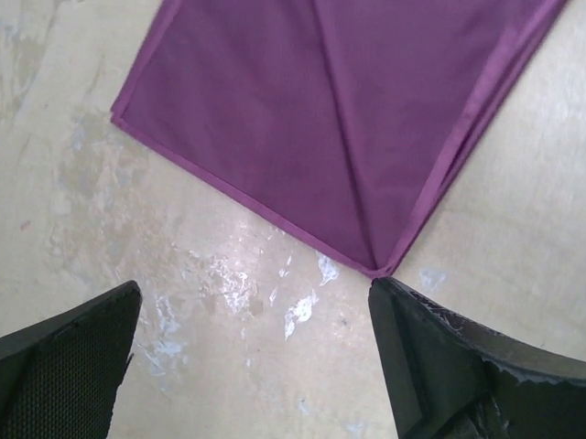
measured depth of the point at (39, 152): 328 mm.
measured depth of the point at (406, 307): 124 mm.
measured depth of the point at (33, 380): 82 mm.
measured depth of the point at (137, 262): 313 mm.
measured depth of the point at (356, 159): 264 mm.
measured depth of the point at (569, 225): 245 mm.
